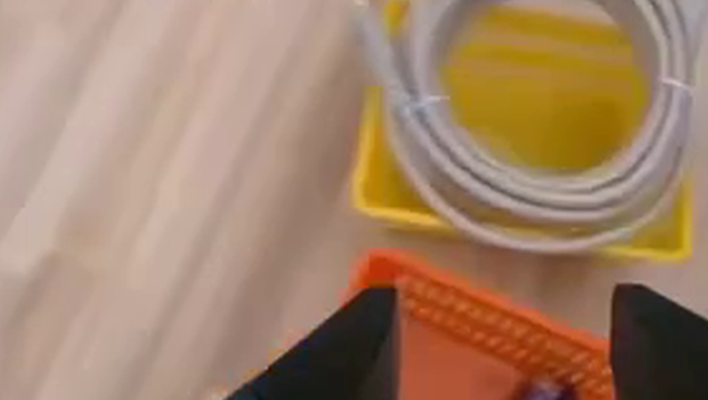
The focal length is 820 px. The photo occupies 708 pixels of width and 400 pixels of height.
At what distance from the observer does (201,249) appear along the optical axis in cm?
40.6

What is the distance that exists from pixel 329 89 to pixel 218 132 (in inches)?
2.43

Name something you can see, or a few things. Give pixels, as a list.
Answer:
- coiled white cable (542, 77)

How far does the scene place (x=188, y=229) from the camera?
41.0 cm

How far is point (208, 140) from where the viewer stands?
42.5cm

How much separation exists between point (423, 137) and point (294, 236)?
10.1cm

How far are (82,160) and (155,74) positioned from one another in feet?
0.189

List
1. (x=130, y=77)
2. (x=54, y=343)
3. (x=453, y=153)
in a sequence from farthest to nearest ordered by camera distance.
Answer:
(x=130, y=77), (x=54, y=343), (x=453, y=153)

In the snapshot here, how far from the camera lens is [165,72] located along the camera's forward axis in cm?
43.7

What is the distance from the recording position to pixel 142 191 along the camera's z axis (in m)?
0.415

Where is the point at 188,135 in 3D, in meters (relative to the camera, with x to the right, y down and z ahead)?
(-0.083, -0.033, 0.426)

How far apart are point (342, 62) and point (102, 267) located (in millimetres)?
160

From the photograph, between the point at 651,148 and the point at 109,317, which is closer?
the point at 651,148

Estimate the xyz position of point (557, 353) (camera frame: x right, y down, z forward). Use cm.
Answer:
(9.0, 6.7, 35.3)

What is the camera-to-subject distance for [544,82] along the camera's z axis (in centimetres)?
42.2

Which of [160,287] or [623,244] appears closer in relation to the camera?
[623,244]

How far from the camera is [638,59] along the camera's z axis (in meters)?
0.363

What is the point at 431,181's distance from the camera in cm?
34.3
